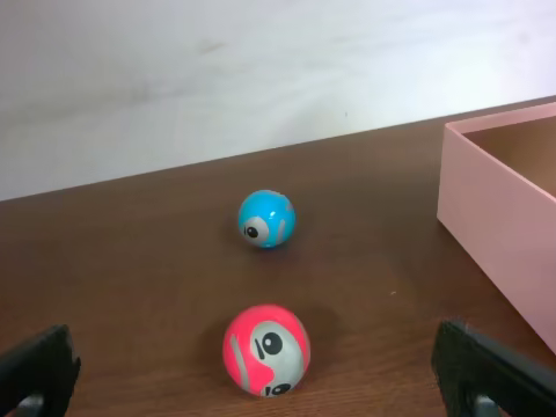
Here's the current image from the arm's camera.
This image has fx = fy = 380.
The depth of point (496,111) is 60.2 centimetres.
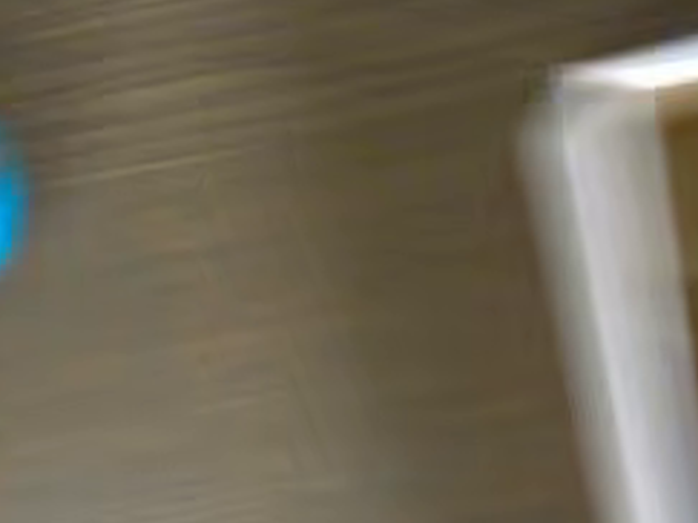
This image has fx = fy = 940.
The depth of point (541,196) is 26.7 centimetres.
